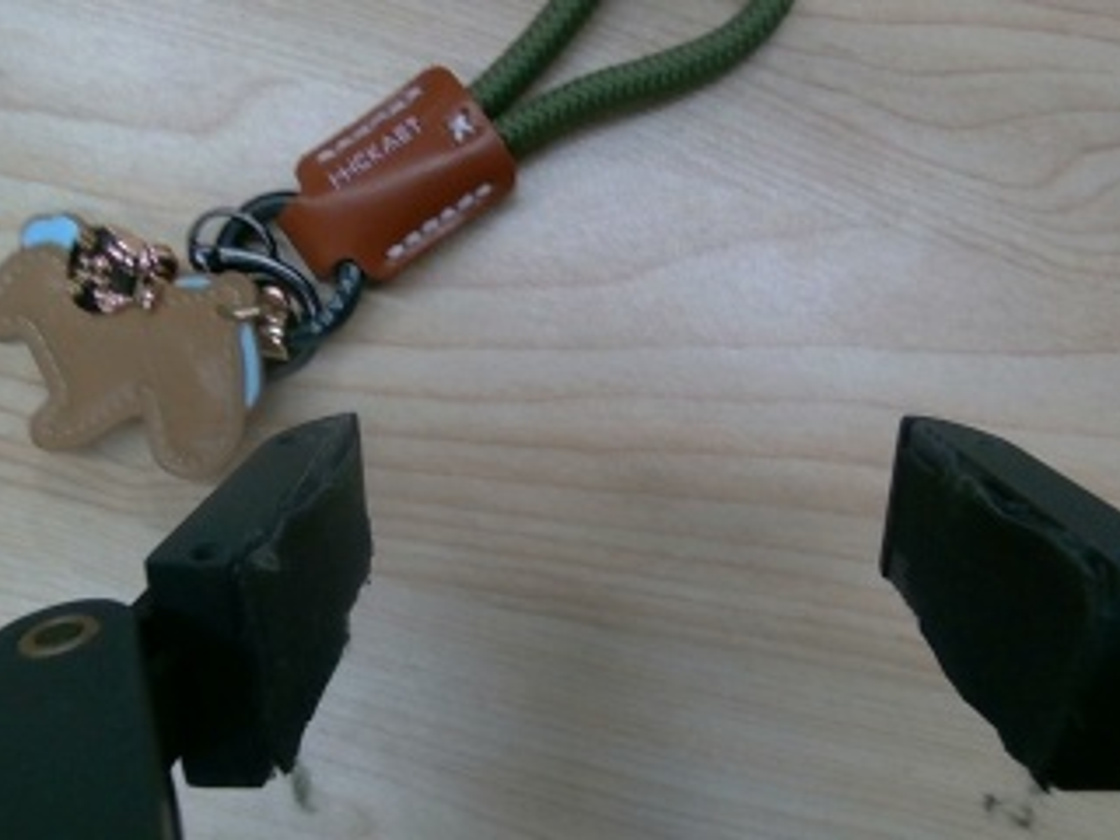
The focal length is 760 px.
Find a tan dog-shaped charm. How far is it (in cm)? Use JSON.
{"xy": [152, 362], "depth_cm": 13.0}
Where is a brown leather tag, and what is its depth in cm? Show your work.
Pixel: (411, 173)
Edge pixels: (298, 251), (484, 120)
Span in the image = sqrt((484 - 298)^2 + (251 - 120)^2) = 228 px
Real span ≈ 3.8 cm
Depth = focal length * real span / span in the image = 760 * 3.8 / 228 = 12.7 cm
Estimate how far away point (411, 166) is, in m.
0.13
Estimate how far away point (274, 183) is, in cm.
13.8
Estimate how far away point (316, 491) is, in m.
0.08
